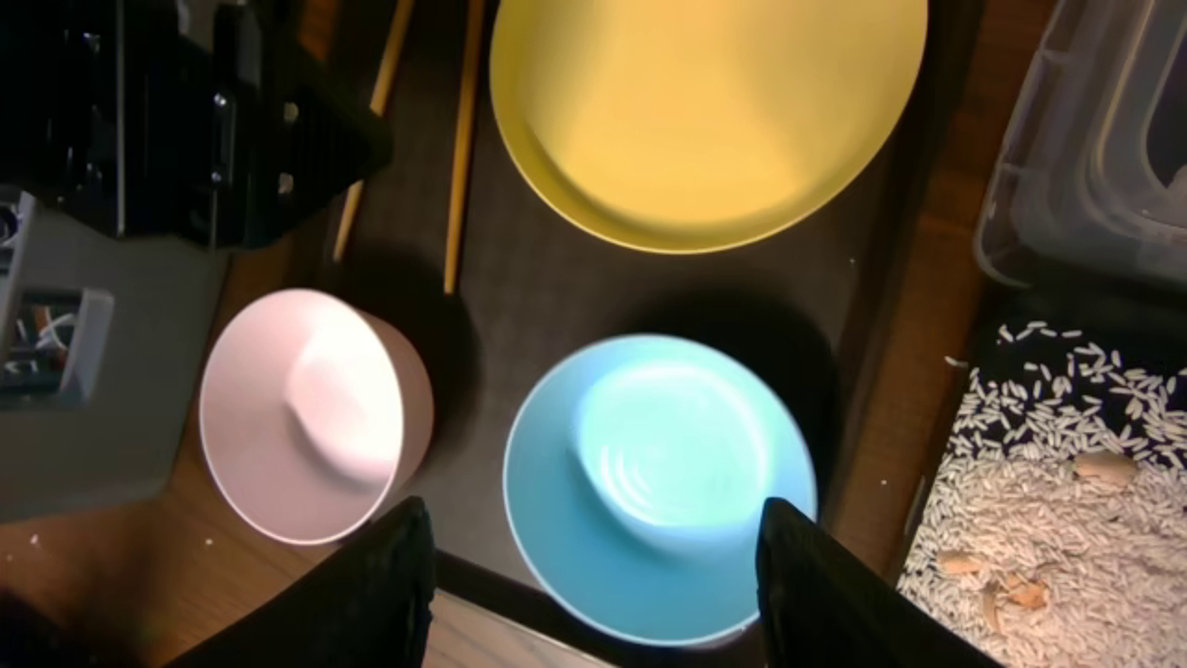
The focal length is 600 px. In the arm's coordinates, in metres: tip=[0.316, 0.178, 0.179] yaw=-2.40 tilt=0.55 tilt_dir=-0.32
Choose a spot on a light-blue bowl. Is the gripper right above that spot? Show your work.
Light-blue bowl: pixel (657, 442)
Spot straight below the gripper: (705, 428)
Gap right in the image ≈ -0.021 m
Gap up in the image ≈ -0.007 m
Image right, in the arm's axes = (cos(yaw), sin(yaw)) = (cos(-2.40), sin(-2.40)) = (-0.737, -0.675)
Image up, in the arm's axes = (-sin(yaw), cos(yaw)) = (0.675, -0.737)
Move = gap right × image right + gap up × image up = -0.021 × (-0.737, -0.675) + (-0.007) × (0.675, -0.737) = (0.011, 0.019) m
New position = tip + move = (0.316, 0.178) + (0.011, 0.019) = (0.327, 0.197) m
Length of the move = √(0.011² + 0.019²) = 0.022 m
Lined up (within 0.02 m)? 0.022 ≥ 0.02, so no
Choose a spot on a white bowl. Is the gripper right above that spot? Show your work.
White bowl: pixel (316, 407)
Spot straight below the gripper: (705, 428)
Gap right in the image ≈ -0.212 m
Gap up in the image ≈ 0.003 m
Image right, in the arm's axes = (cos(yaw), sin(yaw)) = (cos(-2.40), sin(-2.40)) = (-0.737, -0.675)
Image up, in the arm's axes = (-sin(yaw), cos(yaw)) = (0.675, -0.737)
Move = gap right × image right + gap up × image up = -0.212 × (-0.737, -0.675) + 0.003 × (0.675, -0.737) = (0.158, 0.141) m
New position = tip + move = (0.316, 0.178) + (0.158, 0.141) = (0.474, 0.319) m
Length of the move = √(0.158² + 0.141²) = 0.212 m
Lined up (within 0.02 m)? 0.212 ≥ 0.02, so no
